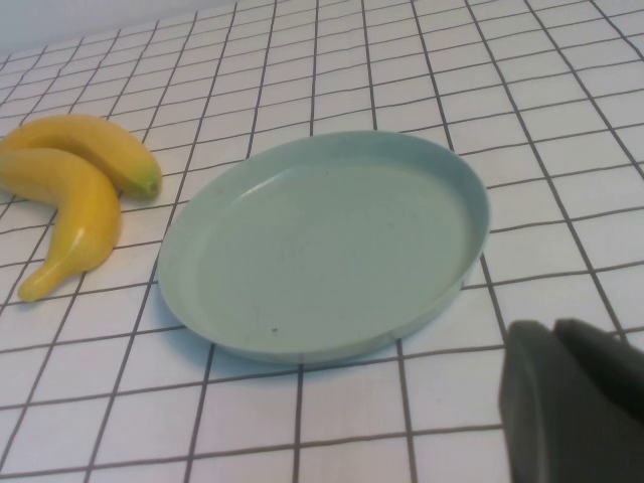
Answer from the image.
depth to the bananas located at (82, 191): 15 in
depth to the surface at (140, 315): 13 in
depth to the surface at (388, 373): 11 in
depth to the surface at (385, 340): 11 in
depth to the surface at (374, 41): 21 in
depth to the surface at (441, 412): 10 in
